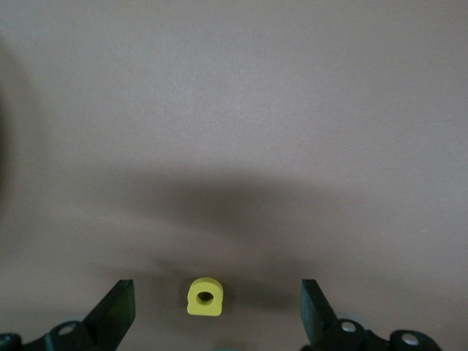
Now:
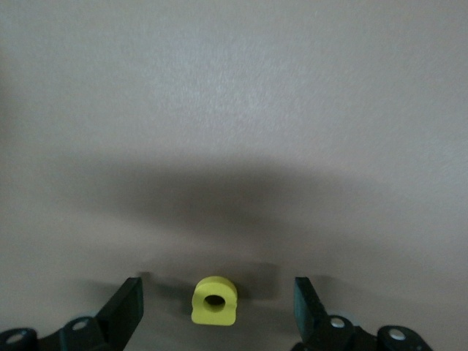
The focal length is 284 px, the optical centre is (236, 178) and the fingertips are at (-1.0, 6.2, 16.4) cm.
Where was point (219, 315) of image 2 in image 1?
[208, 307]
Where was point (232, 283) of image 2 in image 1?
[220, 283]
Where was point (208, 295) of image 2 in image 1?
[200, 292]
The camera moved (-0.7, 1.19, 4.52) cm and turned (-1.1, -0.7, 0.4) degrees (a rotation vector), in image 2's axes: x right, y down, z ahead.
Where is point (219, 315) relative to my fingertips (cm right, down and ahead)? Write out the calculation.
Same point in image 1: (208, 307)
Lens distortion: small
With the camera's turn undone = (208, 307) rotated by (1.1, 0.7, -0.4) degrees = (213, 301)
Parallax in y = 301 - 315 = -14 px
Pixels from centre = 301 - 178 = 123 px
Depth = (focal length * move down - pixels from centre * move ahead) / parallax = (284 * 1.19 - 123 * 4.52) / (-14) = (337.96 - 555.96) / (-14) = -218 / (-14) = 15.6 cm
Right of the camera = (x - centre x) * depth / focal length = (219 - 236) * 15.6 / 284 = -0.9 cm
Down from the camera = (y - centre y) * depth / focal length = (315 - 178) * 15.6 / 284 = 7.5 cm
Offset = (right, down, depth) - fingertips = (-0.9, 7.5, 15.6) - (-1.0, 6.2, 16.4) = (0.1, 1.3, -0.8) cm
Between the fingers? maybe
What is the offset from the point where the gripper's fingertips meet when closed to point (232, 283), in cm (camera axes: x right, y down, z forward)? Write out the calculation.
Same point in image 1: (220, 283)
Lens distortion: small
With the camera's turn undone = (220, 283) rotated by (1.1, 0.7, -0.4) degrees = (224, 277)
Parallax in x = 224 - 232 = -8 px, too small to triangulate
Depth ~ 16.0 cm
Right of the camera = (x - centre x) * depth / focal length = (232 - 236) * 16.0 / 284 = -0.2 cm
Down from the camera = (y - centre y) * depth / focal length = (283 - 178) * 16.0 / 284 = 5.9 cm
Offset = (right, down, depth) - fingertips = (-0.2, 5.9, 16.0) - (-1.0, 6.2, 16.4) = (0.8, -0.3, -0.4) cm
Between the fingers? yes
